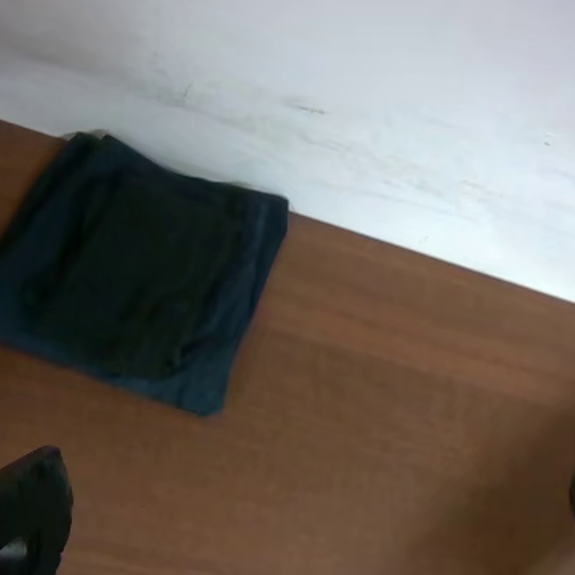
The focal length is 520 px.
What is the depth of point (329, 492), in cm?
51.2
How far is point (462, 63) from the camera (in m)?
0.402
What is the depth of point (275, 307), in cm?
57.4
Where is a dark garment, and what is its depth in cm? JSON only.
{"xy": [173, 280], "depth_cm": 50.3}
